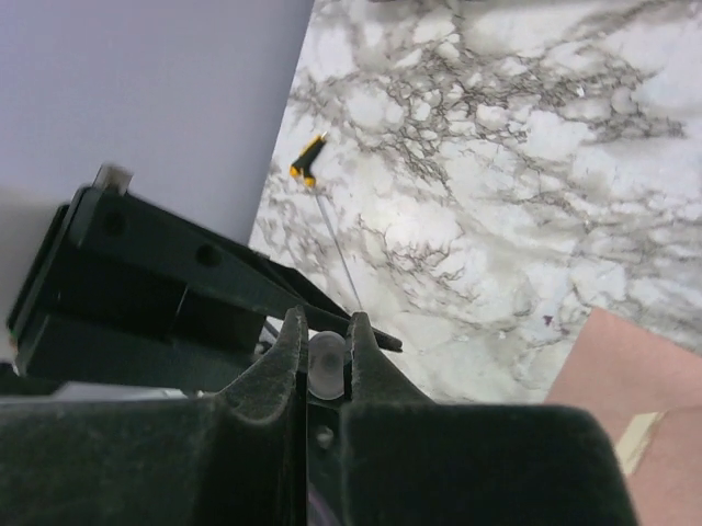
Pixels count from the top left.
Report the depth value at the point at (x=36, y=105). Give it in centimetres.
Close to 54.8 cm.
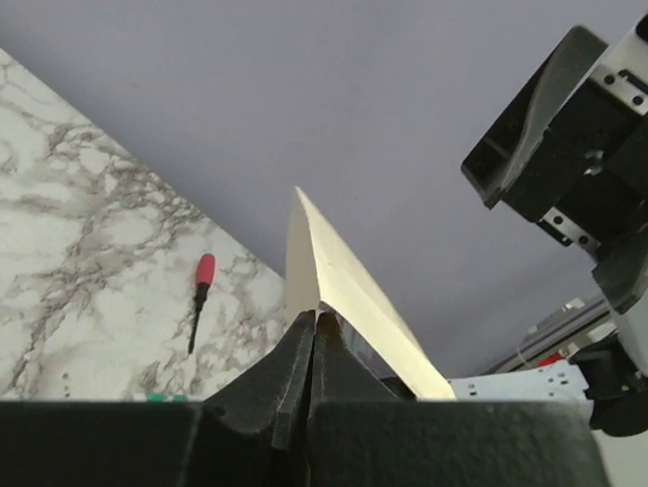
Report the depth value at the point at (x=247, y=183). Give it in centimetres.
Close to 77.4 cm.
